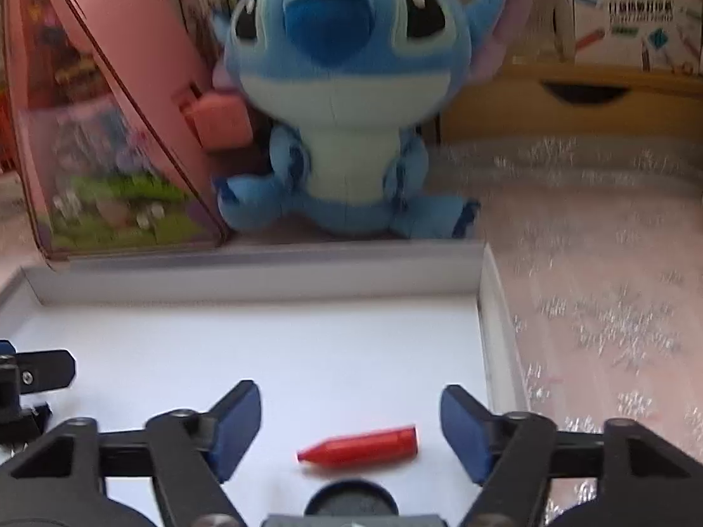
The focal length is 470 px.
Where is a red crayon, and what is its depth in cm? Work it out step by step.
Pixel: (359, 446)
Edge pixels: (297, 461), (417, 442)
Span in the image = √((417 − 297)² + (461 − 442)²) = 121 px
Actual span ≈ 4.6 cm
Distance = focal length × actual span ÷ span in the image = 470 × 4.6 ÷ 121 = 17.9 cm
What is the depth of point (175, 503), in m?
0.062
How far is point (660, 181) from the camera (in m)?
0.305
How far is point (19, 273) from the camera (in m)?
0.268
